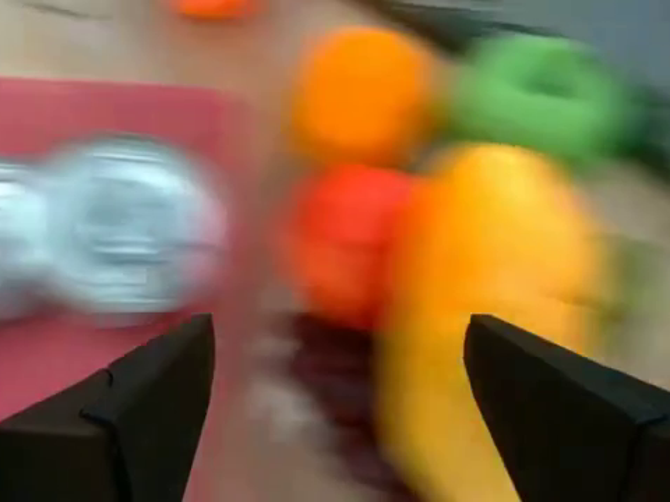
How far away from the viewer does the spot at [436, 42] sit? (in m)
Around 0.298 m.
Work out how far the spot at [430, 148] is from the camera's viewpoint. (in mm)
Around 221 mm.
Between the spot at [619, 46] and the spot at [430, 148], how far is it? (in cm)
Around 16.1 cm.
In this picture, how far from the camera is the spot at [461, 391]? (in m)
Around 0.151 m.
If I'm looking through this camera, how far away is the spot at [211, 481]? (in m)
Around 0.191 m.
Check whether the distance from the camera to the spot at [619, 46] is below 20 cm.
No.
